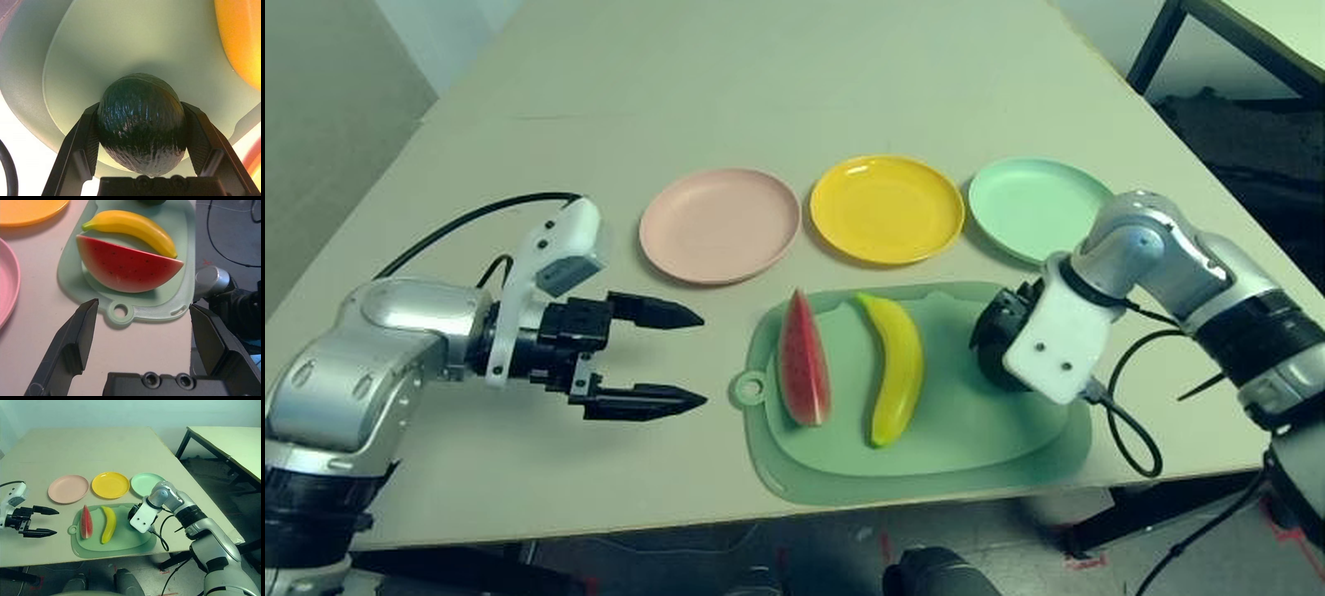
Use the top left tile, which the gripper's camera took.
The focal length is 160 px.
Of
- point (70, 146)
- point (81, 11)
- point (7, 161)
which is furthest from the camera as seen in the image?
point (7, 161)

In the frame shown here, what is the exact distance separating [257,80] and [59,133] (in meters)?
0.176

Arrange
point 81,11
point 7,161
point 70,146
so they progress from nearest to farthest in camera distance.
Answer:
point 70,146, point 81,11, point 7,161

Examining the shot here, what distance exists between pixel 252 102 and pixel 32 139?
211 millimetres

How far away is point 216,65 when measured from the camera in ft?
0.449

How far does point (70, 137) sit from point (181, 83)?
10.0 centimetres

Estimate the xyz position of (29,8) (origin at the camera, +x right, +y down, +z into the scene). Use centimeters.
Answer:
(-7.4, -6.6, 11.8)

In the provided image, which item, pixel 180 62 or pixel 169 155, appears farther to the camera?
pixel 180 62

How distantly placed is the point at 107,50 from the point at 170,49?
5.1 cm

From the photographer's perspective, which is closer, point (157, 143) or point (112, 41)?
point (157, 143)

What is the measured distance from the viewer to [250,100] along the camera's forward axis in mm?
152

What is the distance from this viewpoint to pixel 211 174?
0.082 meters

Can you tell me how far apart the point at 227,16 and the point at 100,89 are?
0.108m

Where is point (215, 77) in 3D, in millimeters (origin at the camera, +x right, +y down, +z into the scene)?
(77, -17, 141)

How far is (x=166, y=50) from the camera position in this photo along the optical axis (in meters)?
0.130

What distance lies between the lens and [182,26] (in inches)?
4.90

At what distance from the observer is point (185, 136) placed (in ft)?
0.332

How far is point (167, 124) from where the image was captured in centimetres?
9.1

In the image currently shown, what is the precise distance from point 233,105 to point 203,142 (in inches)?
3.64

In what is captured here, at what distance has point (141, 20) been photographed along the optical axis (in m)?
0.121

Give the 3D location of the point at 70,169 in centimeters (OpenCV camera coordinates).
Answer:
(-2.7, 3.3, 7.3)

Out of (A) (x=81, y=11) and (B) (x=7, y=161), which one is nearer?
(A) (x=81, y=11)

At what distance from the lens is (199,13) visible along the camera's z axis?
122 mm
